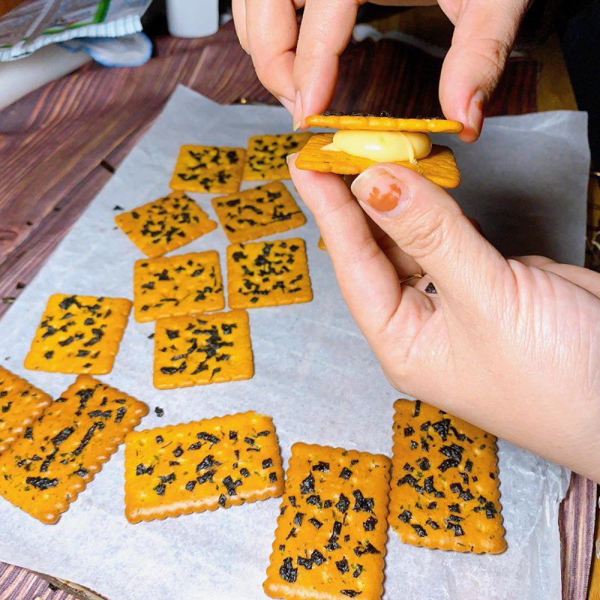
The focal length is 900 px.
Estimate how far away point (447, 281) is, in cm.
32.9
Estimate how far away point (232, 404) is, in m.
0.42
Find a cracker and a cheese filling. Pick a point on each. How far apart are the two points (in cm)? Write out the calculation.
Cracker: at (357, 165), depth ≈ 34.7 cm
Cheese filling: at (382, 145), depth ≈ 34.7 cm
Difference across the image ≈ 1.2 cm
Depth difference = 34.7 - 34.7 = 0.0 cm
Straight-line distance = √(difference across the image² + depth difference²) = √(1.2² + 0.0²) = 1.2 cm
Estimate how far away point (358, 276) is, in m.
0.38
